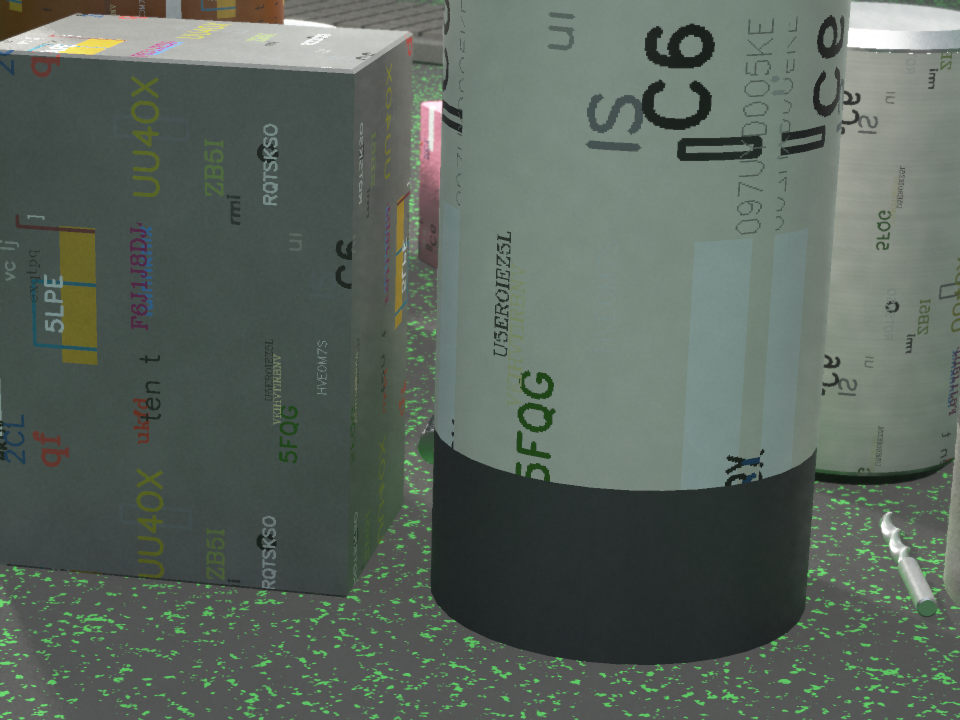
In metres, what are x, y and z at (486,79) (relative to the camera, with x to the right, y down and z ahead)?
(0.001, -0.058, 0.470)

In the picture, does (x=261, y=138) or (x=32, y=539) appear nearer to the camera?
(x=261, y=138)

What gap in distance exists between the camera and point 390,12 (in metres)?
1.37

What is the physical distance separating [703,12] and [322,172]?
94 mm

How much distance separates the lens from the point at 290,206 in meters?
0.50

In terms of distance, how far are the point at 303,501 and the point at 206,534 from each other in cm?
2.5

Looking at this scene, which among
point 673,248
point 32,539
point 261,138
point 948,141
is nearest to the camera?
point 673,248

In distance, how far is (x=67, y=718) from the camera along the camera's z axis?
0.46 metres

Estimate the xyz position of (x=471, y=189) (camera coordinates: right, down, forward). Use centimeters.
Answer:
(-0.2, -3.6, 48.1)

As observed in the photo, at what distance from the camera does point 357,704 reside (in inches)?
18.35

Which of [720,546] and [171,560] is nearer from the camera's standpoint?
[720,546]

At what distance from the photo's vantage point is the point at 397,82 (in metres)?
0.53

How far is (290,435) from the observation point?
512 millimetres

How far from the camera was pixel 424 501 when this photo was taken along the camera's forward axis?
0.58 metres

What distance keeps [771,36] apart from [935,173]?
0.14 meters

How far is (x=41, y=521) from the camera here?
1.733ft

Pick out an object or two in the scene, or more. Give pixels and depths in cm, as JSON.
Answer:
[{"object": "box", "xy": [203, 299], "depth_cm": 50.6}]

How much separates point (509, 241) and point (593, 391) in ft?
0.12
